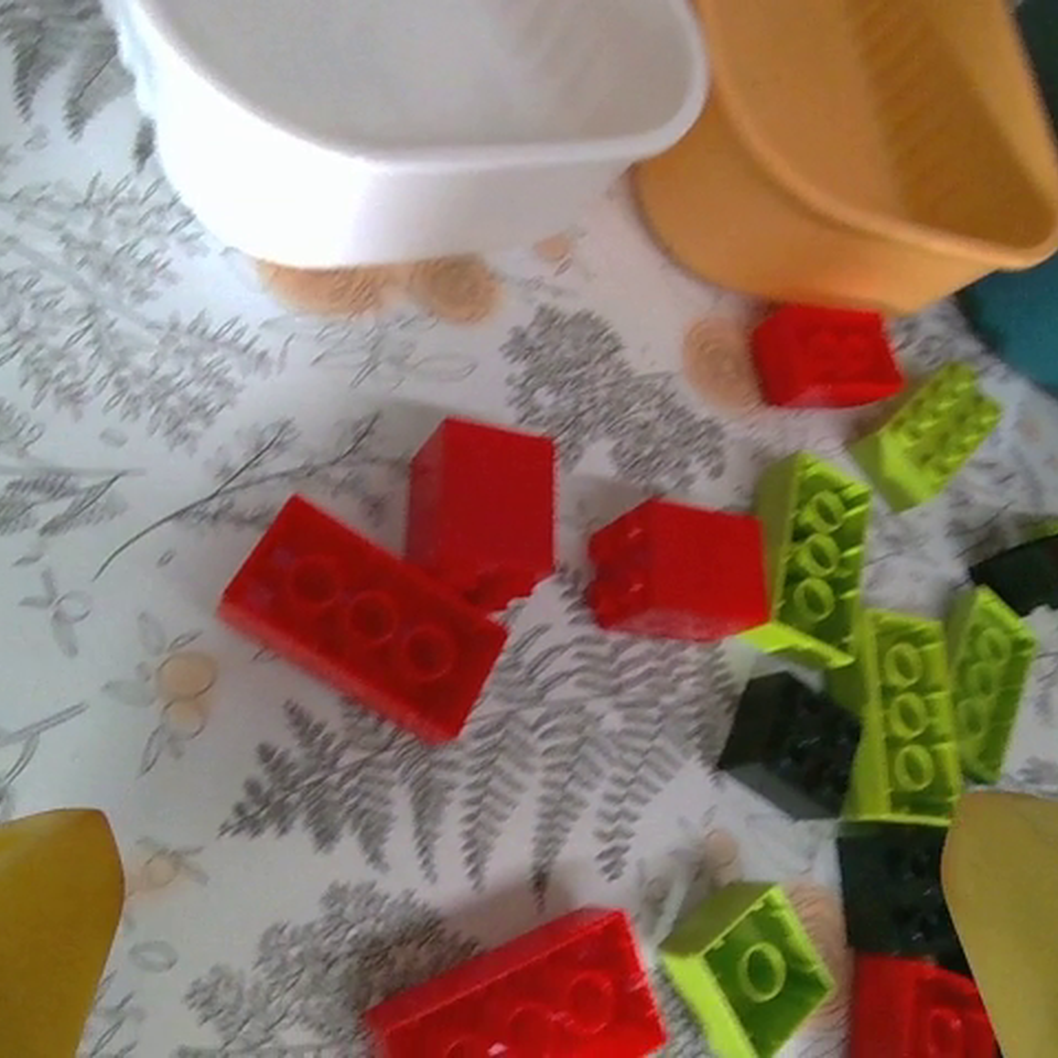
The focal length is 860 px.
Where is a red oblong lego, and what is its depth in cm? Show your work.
Pixel: (318, 594)
Edge pixels: (253, 553), (478, 691)
Span in pixels = √((478 - 253)² + (691 - 553)²) = 264 px
Physical span ≈ 6.3 cm
Distance = focal length · physical span / span in pixels = 860 · 6.3 / 264 = 20.5 cm
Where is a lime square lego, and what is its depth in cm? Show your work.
Pixel: (743, 968)
Edge pixels: (690, 1004), (807, 937)
Span in pixels = √((807 - 690)² + (1004 - 937)²) = 135 px
Physical span ≈ 3.5 cm
Distance = focal length · physical span / span in pixels = 860 · 3.5 / 135 = 22.3 cm
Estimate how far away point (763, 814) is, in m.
0.258
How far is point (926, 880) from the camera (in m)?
0.249
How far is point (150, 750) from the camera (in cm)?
19.7
